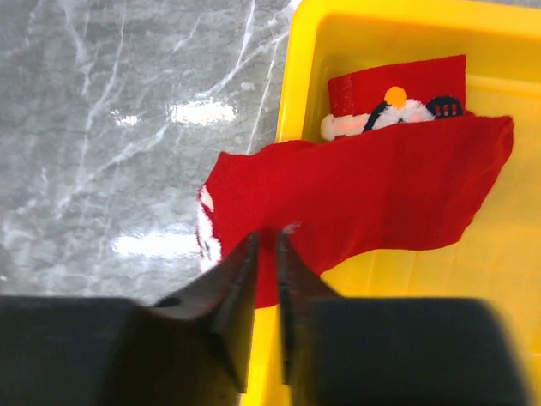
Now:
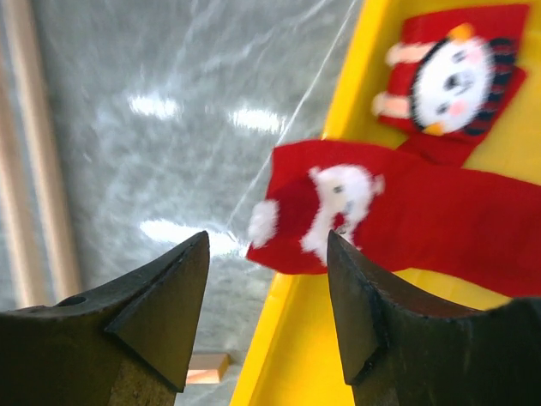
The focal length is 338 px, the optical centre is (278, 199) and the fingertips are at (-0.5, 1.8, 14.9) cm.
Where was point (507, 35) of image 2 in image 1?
[450, 89]
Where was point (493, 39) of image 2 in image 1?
[435, 95]
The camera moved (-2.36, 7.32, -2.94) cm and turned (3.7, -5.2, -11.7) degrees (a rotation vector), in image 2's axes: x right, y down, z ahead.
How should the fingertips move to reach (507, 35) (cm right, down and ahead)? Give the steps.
Same point in image 1: (450, 89)
Lens distortion: small
Corrected for the turn = (450, 89) rotated by (-3.7, 5.2, 11.7) degrees = (505, 149)
Shift in y = 149 - 35 = 114 px
Pixels from centre = 149 - 199 = -50 px
Depth = (focal length * move down - pixels from centre * move ahead) / shift = (338 * 7.32 - (-50) * (-2.94)) / 114 = (2474.16 - 147) / 114 = 2327.16 / 114 = 20.4 cm
Right of the camera: about 14.0 cm
Down from the camera: about -10.0 cm
Offset = (right, down, depth) - fingertips = (14.0, -10.0, 20.4) - (-0.5, 1.8, 14.9) = (14.5, -11.8, 5.5) cm
If I closed now, would that point be between the fingertips? no
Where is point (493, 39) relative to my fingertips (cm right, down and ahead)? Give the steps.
Same point in image 1: (435, 95)
Lens distortion: small
Corrected for the turn = (435, 95) rotated by (-3.7, 5.2, 11.7) degrees = (488, 152)
Shift in y = 152 - 39 = 113 px
Pixels from centre = 152 - 199 = -47 px
Depth = (focal length * move down - pixels from centre * move ahead) / shift = (338 * 7.32 - (-47) * (-2.94)) / 113 = (2474.16 - 138.18) / 113 = 2335.98 / 113 = 20.7 cm
Right of the camera: about 13.4 cm
Down from the camera: about -9.9 cm
Offset = (right, down, depth) - fingertips = (13.4, -9.9, 20.7) - (-0.5, 1.8, 14.9) = (13.9, -11.7, 5.8) cm
If I closed now, would that point be between the fingertips? no
